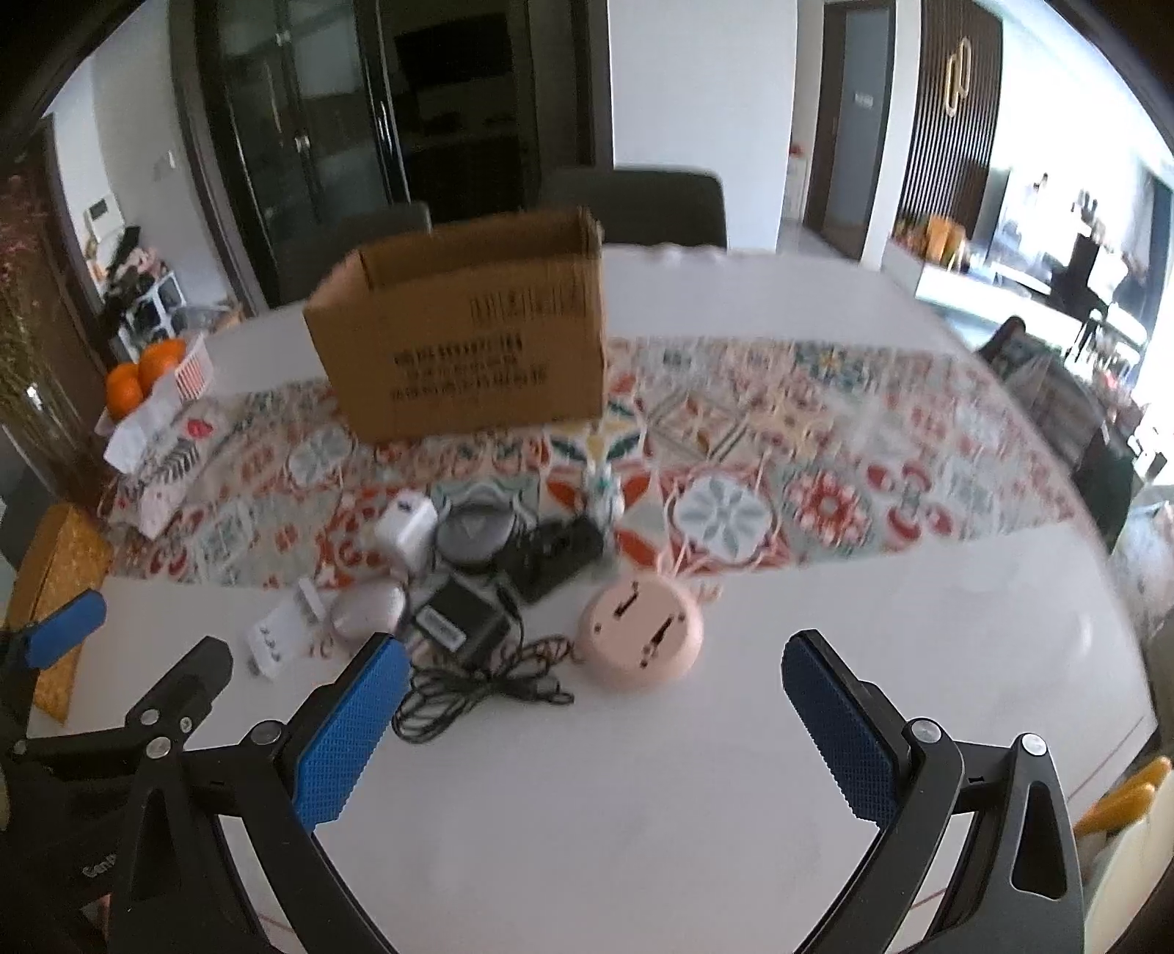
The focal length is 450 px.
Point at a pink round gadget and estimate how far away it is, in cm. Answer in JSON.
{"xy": [642, 627], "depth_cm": 24.7}
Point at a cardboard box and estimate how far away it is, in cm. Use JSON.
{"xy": [467, 326], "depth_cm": 30.8}
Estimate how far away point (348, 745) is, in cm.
7.3
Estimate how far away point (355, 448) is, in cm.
40.1
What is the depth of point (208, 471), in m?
0.40
